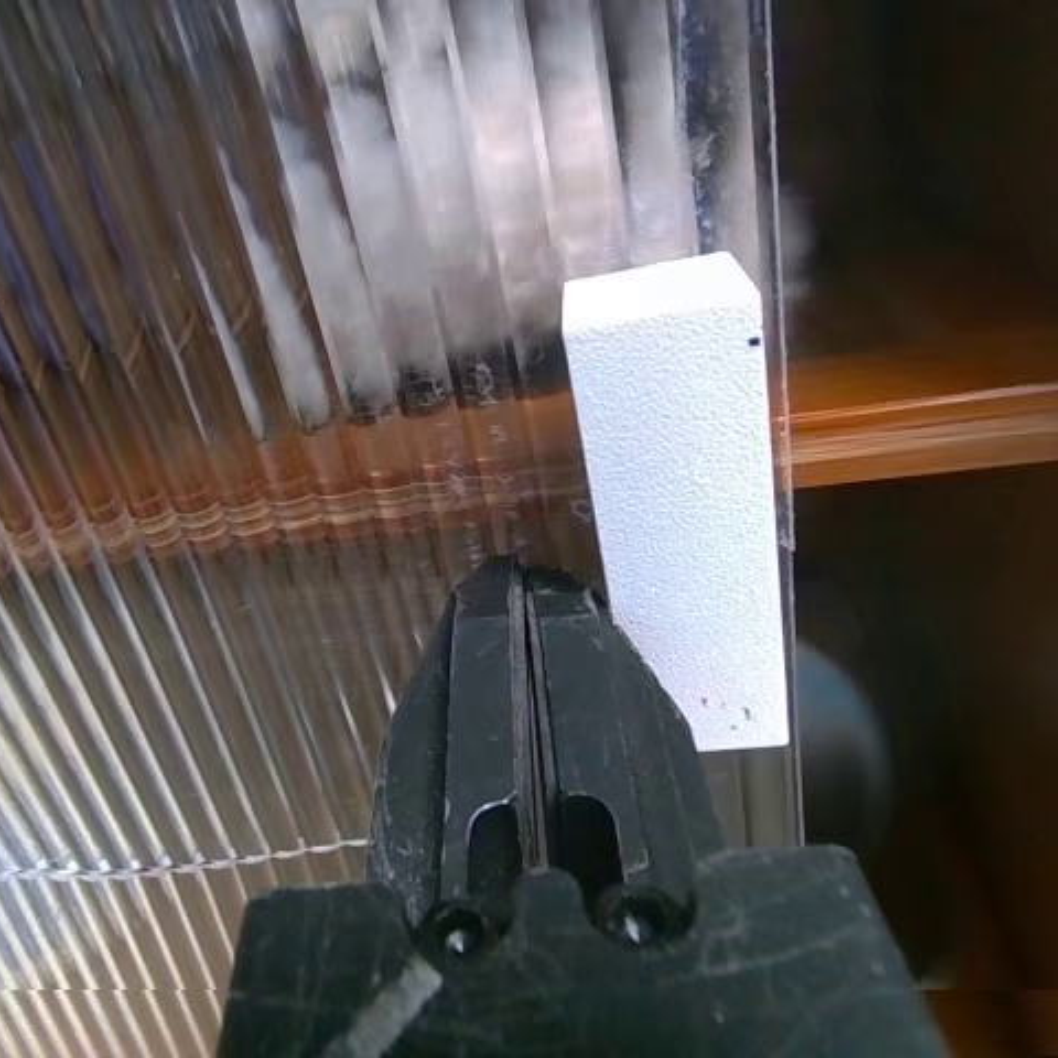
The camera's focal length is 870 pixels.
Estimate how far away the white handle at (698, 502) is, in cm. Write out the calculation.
Actual span ≈ 2.0 cm
Opposite edges: (594, 511), (774, 497)
Span in pixels = √((774 − 594)² + (511 − 497)²) = 181 px
Depth = focal length × actual span ÷ span in pixels = 870 × 2.0 ÷ 181 = 9.6 cm
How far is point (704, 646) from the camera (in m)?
0.105
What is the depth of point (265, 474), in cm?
13.6
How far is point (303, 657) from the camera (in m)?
0.151
